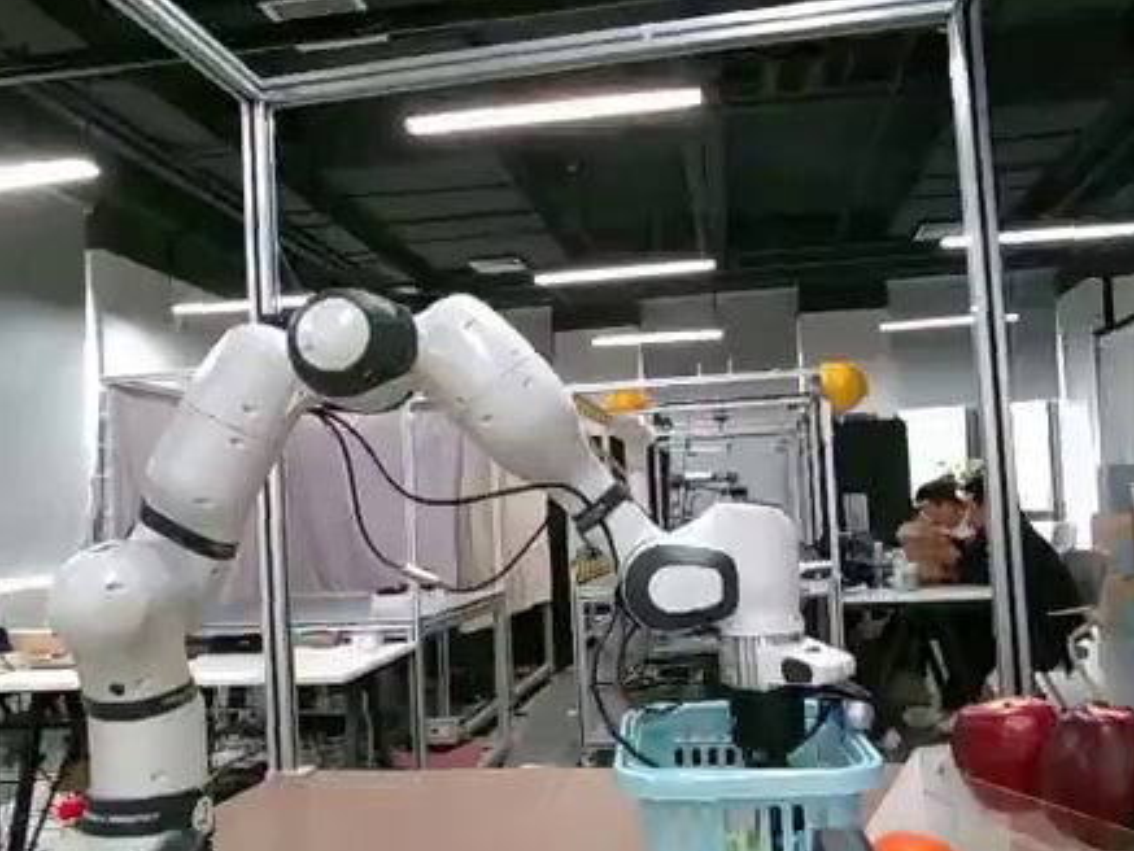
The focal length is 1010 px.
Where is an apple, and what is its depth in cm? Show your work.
Location: (1000, 735)
Endpoints: (984, 802), (1011, 699)
Apparent span = √((1011 − 984)² + (802 − 699)²) = 106 px
Actual span ≈ 7.1 cm
Distance from the camera = focal length × actual span / apparent span = 1010 × 7.1 / 106 = 67.7 cm
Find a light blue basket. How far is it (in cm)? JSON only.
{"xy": [727, 826], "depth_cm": 83.7}
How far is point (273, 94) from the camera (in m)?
1.652
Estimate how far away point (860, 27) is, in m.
1.529
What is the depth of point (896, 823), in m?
0.722
